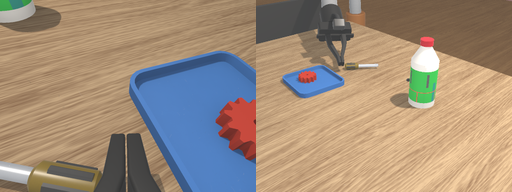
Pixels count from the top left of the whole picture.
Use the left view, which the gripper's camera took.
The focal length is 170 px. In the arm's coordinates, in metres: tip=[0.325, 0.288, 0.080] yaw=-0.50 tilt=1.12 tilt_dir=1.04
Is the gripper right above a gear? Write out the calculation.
Gear: at (239, 126)
Where the gripper would land if lowered straight down: (123, 161)
Offset right in the picture ≈ 0.084 m
Offset up in the picture ≈ 0.019 m
Picture right, in the arm's axes = (cos(yaw), sin(yaw)) = (cos(-0.50), sin(-0.50)) = (0.878, -0.479)
Picture up, in the arm's axes = (-sin(yaw), cos(yaw)) = (0.479, 0.878)
Move = offset right * picture right + offset up * picture up = 0.084 * (0.878, -0.479) + 0.019 * (0.479, 0.878) = (0.083, -0.024) m
New position = tip + move = (0.325, 0.288) + (0.083, -0.024) = (0.408, 0.264) m
Distance to move = sqrt(0.083^2 + (-0.024)^2) = 0.086 m
Lined up (within 0.02 m)? 0.086 >= 0.02, so no
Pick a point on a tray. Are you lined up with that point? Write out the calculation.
Tray: at (193, 117)
Where the gripper would land if lowered straight down: (123, 161)
Offset right in the picture ≈ 0.060 m
Offset up in the picture ≈ 0.036 m
Picture right, in the arm's axes = (cos(yaw), sin(yaw)) = (cos(-0.50), sin(-0.50)) = (0.878, -0.479)
Picture up, in the arm's axes = (-sin(yaw), cos(yaw)) = (0.479, 0.878)
Move = offset right * picture right + offset up * picture up = 0.060 * (0.878, -0.479) + 0.036 * (0.479, 0.878) = (0.070, 0.003) m
New position = tip + move = (0.325, 0.288) + (0.070, 0.003) = (0.395, 0.291) m
Distance to move = sqrt(0.070^2 + 0.003^2) = 0.070 m
Lined up (within 0.02 m)? 0.070 >= 0.02, so no
